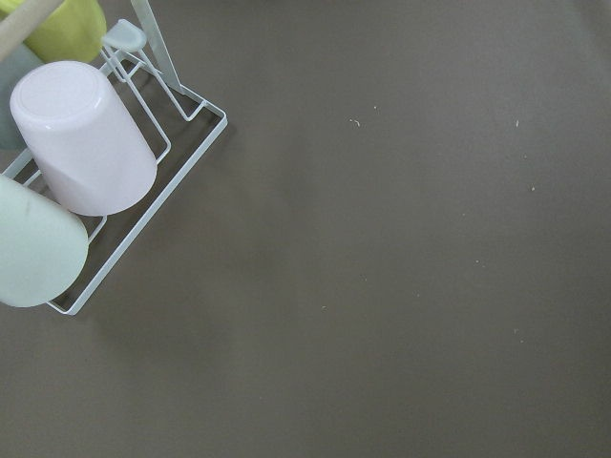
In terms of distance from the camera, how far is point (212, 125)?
1.414 feet

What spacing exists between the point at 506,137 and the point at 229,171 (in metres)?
0.279

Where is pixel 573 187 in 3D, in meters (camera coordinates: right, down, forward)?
(0.264, -0.043, 0.437)

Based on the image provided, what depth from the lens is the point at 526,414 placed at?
1.233 ft

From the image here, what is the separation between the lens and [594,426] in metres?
0.376

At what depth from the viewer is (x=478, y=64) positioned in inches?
18.52

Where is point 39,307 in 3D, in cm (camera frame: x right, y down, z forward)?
(-22.7, 6.5, 37.7)

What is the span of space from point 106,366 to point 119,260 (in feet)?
0.297

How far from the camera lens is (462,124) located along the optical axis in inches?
17.69

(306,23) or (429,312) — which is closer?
(429,312)

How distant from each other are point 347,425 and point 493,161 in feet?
0.932

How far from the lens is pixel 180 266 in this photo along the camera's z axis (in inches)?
15.49

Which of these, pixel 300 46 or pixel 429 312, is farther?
pixel 300 46

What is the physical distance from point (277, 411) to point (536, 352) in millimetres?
231

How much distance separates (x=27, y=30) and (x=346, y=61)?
295 mm

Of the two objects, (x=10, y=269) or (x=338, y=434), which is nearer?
(x=10, y=269)

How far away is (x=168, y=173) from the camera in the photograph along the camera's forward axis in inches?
16.36

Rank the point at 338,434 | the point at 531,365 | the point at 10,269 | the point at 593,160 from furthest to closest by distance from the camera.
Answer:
the point at 593,160
the point at 531,365
the point at 338,434
the point at 10,269

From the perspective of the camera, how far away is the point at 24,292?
282 mm

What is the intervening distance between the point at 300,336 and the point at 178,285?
115 millimetres

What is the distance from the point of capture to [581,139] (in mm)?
453

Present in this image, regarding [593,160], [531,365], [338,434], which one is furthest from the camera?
[593,160]

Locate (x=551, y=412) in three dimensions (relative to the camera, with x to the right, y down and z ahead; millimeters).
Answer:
(209, 155, 377)
